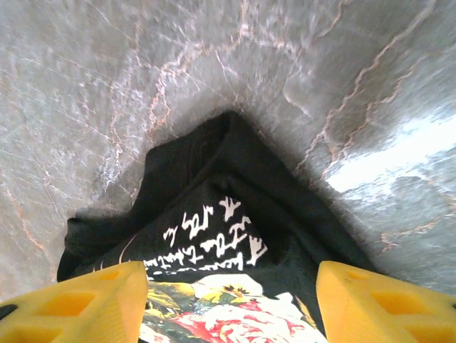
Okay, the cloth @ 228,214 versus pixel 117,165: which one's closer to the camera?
cloth @ 228,214
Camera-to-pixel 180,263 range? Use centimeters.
11.0
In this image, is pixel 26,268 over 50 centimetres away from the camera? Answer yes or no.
No
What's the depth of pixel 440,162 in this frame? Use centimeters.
9.1
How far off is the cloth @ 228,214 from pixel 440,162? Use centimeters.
7.3
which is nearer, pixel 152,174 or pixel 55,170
pixel 152,174
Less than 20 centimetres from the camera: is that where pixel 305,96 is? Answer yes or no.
Yes
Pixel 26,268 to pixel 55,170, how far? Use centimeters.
25.7
